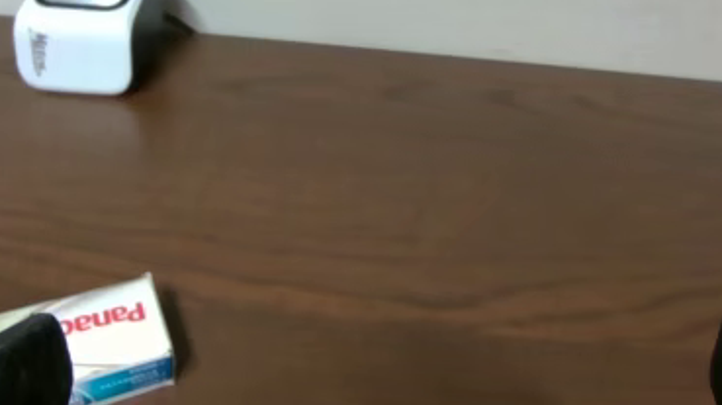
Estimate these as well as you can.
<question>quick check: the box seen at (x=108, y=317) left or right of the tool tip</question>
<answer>left</answer>
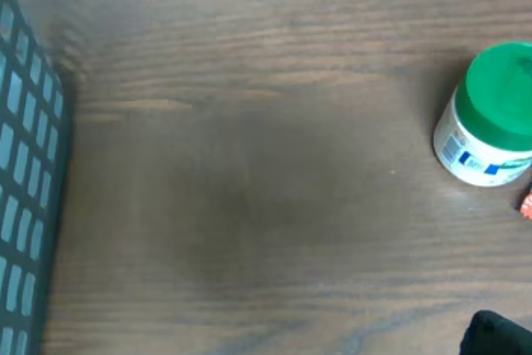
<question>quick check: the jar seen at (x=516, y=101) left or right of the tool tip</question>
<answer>right</answer>
